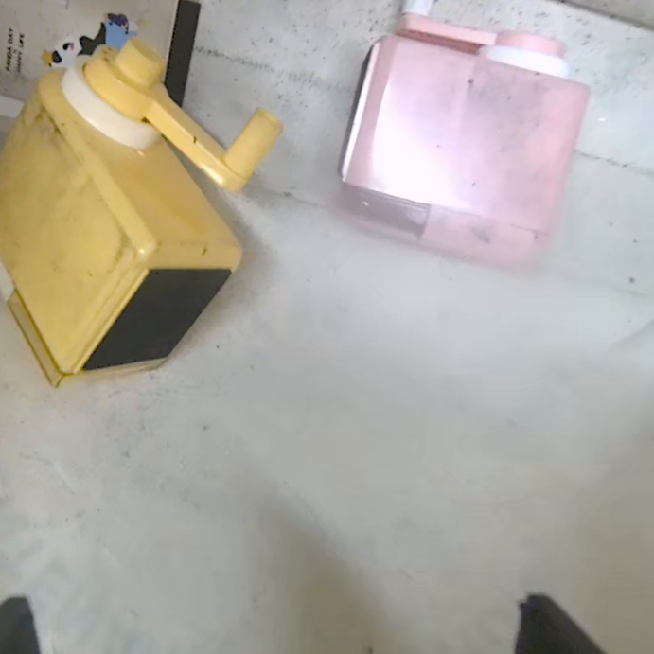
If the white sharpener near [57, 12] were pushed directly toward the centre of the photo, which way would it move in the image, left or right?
right
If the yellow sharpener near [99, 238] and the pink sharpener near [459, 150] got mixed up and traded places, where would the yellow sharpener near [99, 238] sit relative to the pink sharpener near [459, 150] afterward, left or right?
right
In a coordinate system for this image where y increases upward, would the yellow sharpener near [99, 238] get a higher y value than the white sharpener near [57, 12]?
no
